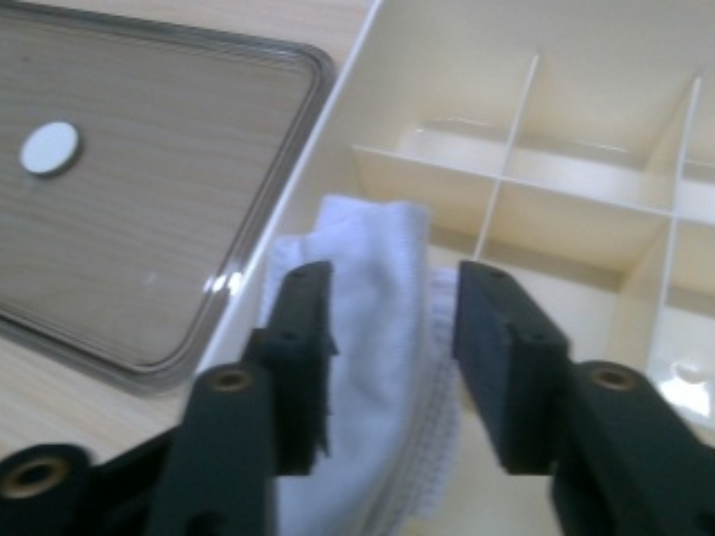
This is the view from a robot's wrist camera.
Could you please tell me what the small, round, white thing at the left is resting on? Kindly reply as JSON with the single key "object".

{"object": "translucent grey tray or lid"}

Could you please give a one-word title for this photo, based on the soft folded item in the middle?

Cloth

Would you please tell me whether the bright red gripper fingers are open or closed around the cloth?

The gripper fingers are black, not red.

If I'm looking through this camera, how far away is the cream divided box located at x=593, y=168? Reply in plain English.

Along the camera's viewing axis, the cream divided box located at x=593, y=168 is 22.5 centimeters out.

